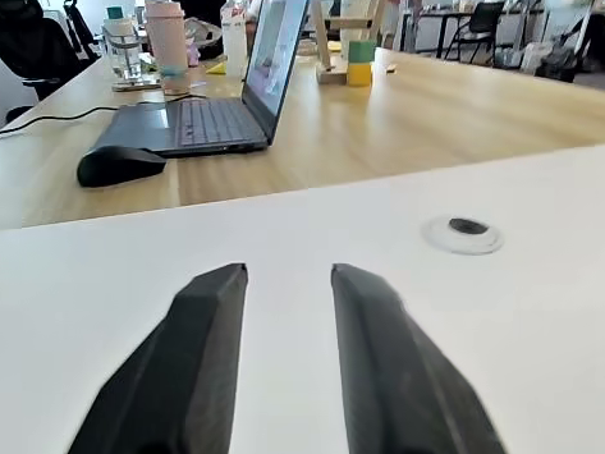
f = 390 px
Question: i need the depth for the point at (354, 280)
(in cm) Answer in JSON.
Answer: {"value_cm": 8.4}

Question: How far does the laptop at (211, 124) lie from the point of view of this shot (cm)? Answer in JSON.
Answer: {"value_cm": 58.3}

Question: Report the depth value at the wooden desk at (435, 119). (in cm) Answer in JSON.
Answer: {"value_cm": 62.9}

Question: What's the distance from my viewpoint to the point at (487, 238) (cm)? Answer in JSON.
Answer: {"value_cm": 30.5}

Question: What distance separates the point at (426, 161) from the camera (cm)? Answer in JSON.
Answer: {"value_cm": 47.2}

